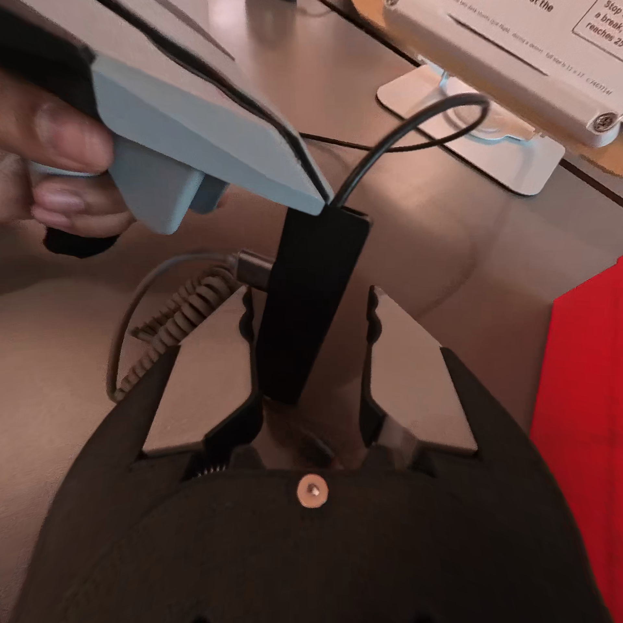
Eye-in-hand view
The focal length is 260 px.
Operator: distance from camera to pixel (298, 129)? In meters, please. Round it.
Robot: Roughly 0.27m.
Operator: What is the direct line distance between pixel (23, 460) and pixel (598, 184)? In meters, please. Round it.
Robot: Roughly 0.58m.
Operator: Judging from the image, how far is pixel (596, 374) from pixel (32, 262)? In meters, please. Round it.
Robot: Roughly 0.34m.
Operator: is pixel (598, 184) further away than 0.69m from cam
Robot: No.
